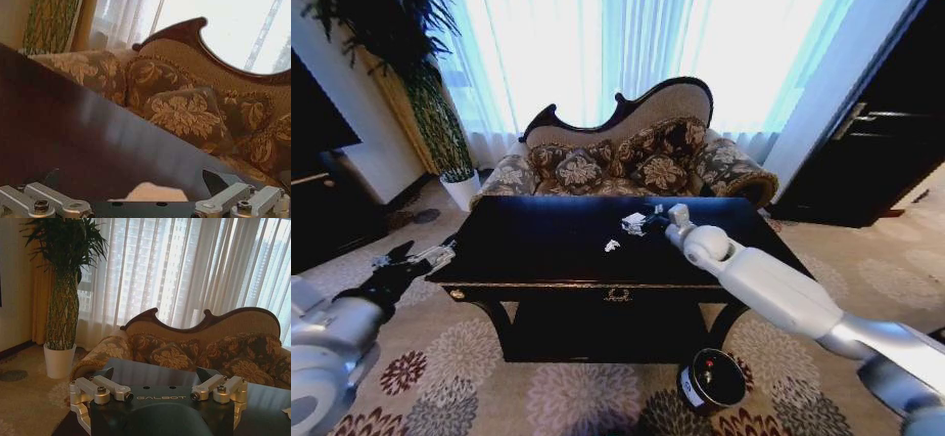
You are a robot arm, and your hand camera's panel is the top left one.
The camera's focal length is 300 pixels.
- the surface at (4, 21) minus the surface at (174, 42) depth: 0.9 m
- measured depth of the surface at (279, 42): 2.0 m
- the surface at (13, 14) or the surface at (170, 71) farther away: The surface at (13, 14)
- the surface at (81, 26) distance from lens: 2.6 m
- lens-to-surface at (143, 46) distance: 1.8 m
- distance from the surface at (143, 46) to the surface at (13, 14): 1.5 m
